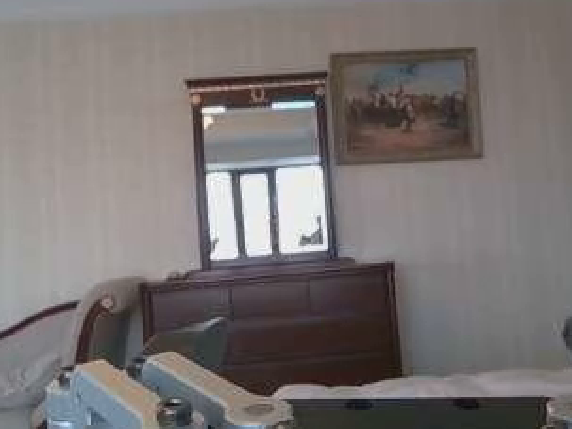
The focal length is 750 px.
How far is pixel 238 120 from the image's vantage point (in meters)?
3.92

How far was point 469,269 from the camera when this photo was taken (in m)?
3.94

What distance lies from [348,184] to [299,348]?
96.2 centimetres

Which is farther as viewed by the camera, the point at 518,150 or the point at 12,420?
the point at 518,150

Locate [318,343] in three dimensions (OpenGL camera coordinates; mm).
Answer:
(152, -582, -3442)

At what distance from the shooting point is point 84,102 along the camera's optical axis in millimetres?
3964

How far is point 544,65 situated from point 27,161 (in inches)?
110.64

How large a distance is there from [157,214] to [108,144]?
446 mm

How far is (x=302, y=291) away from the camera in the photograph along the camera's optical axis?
3.46 meters

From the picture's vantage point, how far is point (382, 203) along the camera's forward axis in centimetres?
395.1

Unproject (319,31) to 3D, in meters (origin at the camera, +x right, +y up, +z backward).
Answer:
(0.186, 0.992, -3.982)

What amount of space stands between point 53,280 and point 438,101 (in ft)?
7.25

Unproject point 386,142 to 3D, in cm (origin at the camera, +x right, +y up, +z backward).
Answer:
(53.8, 38.5, -395.2)

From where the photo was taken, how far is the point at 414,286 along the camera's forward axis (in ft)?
12.91

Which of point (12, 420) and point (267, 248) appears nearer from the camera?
point (12, 420)

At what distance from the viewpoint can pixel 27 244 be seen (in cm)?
393.7

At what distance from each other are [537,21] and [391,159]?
3.747ft

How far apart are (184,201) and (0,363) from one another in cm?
115.8

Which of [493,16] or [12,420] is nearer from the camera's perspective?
[12,420]

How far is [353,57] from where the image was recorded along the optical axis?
13.014 ft

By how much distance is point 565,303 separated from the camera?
3.92 meters
